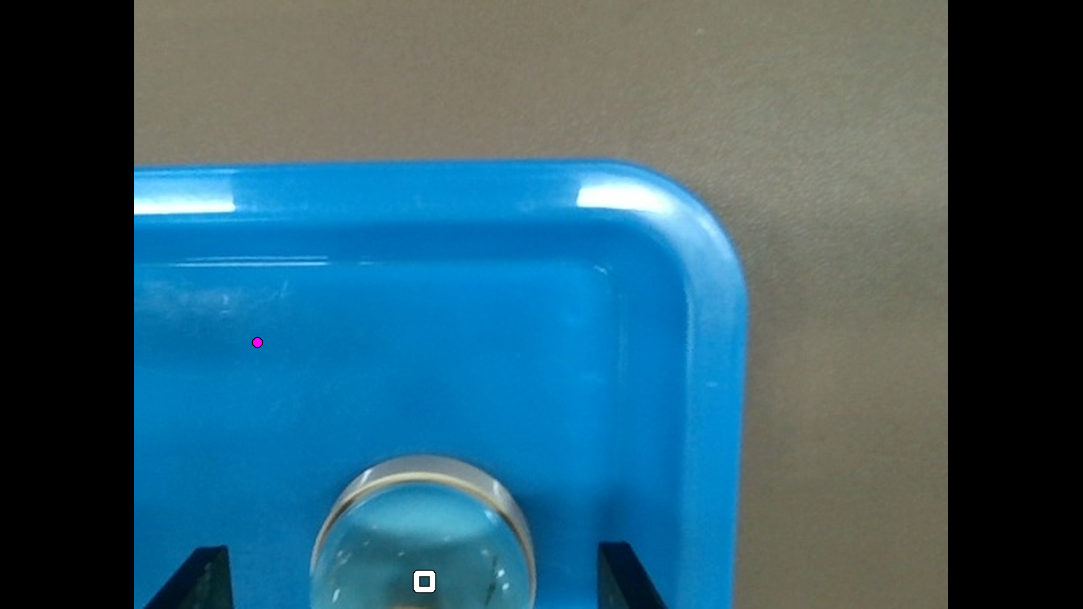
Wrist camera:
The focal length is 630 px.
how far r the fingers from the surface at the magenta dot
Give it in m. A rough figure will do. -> Something like 0.07 m.
